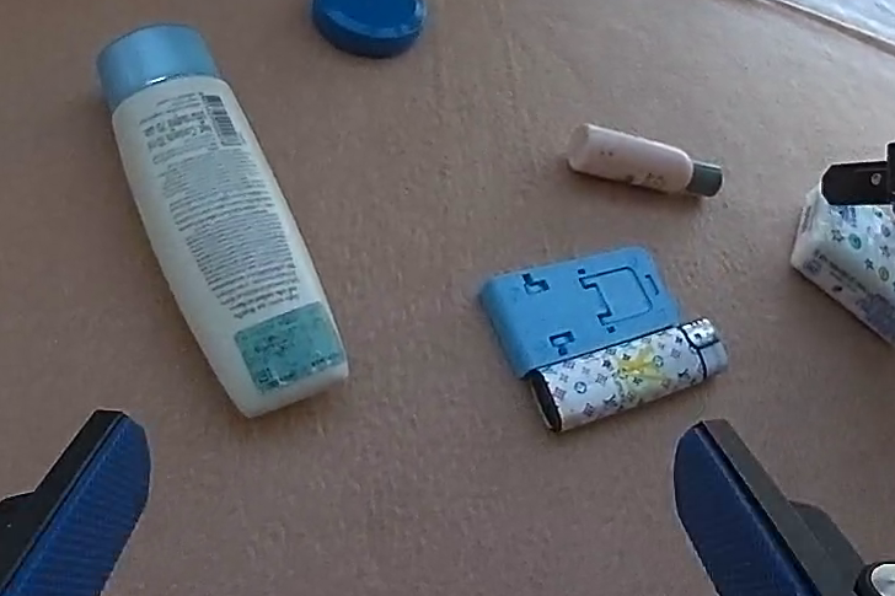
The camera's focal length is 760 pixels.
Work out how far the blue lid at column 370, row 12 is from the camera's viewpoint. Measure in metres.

0.323

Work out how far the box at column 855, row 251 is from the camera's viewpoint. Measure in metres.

0.303

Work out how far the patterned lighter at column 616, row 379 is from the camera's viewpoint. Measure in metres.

0.253

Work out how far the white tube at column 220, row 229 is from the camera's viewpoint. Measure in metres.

0.228

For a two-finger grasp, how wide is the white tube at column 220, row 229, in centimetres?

4.5

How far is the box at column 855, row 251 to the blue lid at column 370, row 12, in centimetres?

24.4

